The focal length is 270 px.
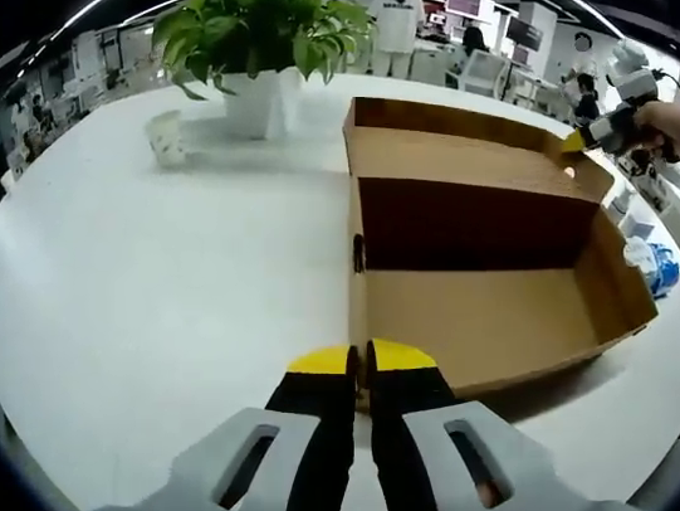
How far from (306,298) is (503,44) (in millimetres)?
4157

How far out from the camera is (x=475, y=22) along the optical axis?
6.500ft

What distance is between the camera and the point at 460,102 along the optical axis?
2.175 ft

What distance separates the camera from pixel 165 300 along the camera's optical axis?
220 mm

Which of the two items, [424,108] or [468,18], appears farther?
[468,18]

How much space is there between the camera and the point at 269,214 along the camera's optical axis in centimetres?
30.1

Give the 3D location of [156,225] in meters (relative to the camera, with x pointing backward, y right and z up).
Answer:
(-0.283, -0.238, 0.031)

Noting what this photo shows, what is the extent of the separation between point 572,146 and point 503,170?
0.462 ft

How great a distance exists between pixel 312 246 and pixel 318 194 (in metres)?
0.086

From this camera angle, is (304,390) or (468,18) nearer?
(304,390)

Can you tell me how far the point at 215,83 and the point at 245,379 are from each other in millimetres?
374

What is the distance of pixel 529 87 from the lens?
2677 millimetres

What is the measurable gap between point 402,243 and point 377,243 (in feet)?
0.076

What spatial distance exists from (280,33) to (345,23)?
0.137m

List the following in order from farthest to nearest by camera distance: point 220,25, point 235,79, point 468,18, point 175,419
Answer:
point 468,18 → point 235,79 → point 220,25 → point 175,419

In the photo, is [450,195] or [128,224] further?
[128,224]

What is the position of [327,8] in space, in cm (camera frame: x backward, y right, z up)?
(-28.9, -2.8, 39.2)

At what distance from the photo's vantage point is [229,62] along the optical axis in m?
0.284

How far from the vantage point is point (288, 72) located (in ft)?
1.108

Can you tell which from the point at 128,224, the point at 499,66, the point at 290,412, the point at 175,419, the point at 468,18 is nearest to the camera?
the point at 290,412

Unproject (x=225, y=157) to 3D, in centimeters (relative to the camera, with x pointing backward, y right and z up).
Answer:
(-38.4, -18.9, 15.3)

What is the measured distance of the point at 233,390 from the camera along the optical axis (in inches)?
6.94

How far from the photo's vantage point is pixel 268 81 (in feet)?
1.089
